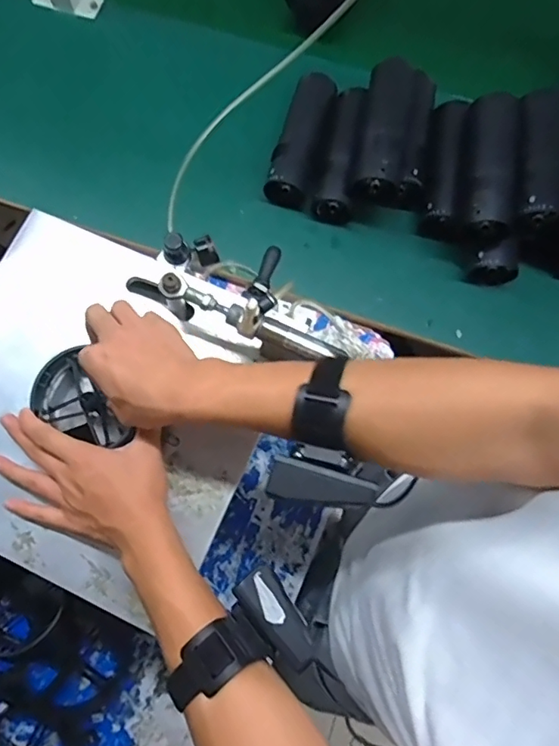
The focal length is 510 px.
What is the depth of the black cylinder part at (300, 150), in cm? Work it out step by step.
Edges: (319, 72), (281, 206)
True size ≈ 17.7 cm
Apparent size = √((319 − 281)² + (206 − 72)²) = 139 px
Depth = focal length × true size ÷ apparent size = 510 × 17.7 ÷ 139 = 64.9 cm
